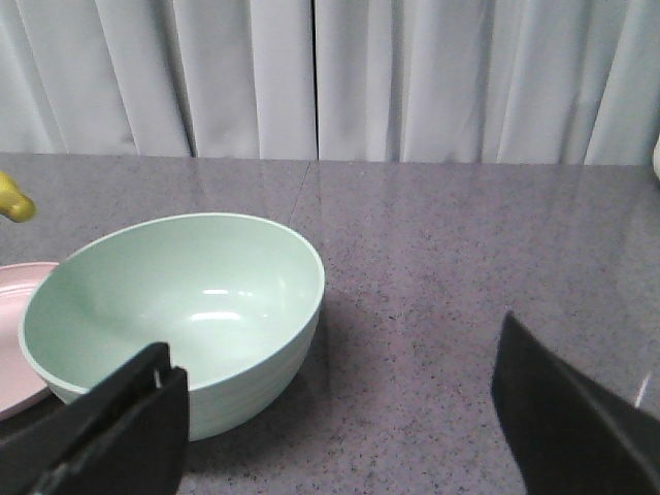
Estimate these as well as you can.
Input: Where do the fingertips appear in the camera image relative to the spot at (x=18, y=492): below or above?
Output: The fingertips appear above the spot at (x=18, y=492) in the camera image.
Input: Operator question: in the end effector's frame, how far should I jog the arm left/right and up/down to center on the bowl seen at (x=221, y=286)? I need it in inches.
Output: Move 3.8in to the left and 4.9in down.
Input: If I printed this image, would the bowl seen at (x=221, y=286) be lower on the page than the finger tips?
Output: Nope.
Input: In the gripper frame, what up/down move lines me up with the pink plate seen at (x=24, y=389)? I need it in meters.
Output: Shift 0.176m down.
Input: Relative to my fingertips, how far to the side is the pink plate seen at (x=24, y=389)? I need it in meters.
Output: It comes to 0.235m to the left.
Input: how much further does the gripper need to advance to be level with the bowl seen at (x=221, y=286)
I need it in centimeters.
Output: Close to 30.0cm.
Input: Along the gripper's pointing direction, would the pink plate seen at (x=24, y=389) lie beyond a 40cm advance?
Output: nope
